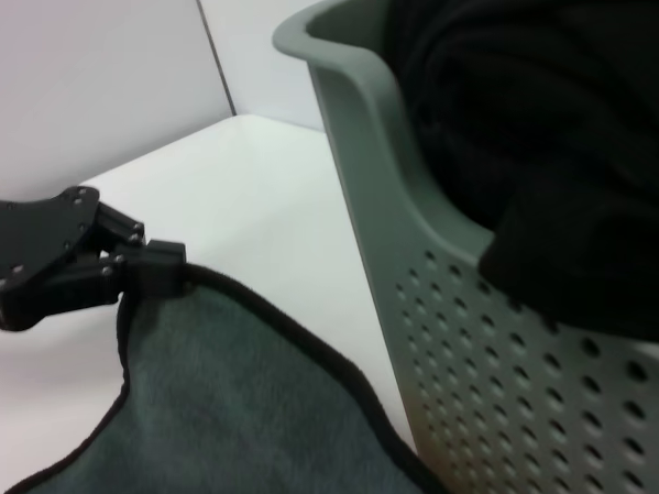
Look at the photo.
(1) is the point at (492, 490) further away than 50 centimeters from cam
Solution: no
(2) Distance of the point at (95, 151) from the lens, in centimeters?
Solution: Approximately 73.1 centimeters.
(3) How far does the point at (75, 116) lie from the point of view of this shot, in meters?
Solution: Depth: 0.709 meters.
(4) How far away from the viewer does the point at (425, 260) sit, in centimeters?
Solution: About 17.8 centimeters from the camera.
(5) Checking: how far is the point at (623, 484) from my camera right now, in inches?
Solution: Depth: 6.0 inches.
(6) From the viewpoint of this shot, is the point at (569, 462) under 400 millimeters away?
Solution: yes
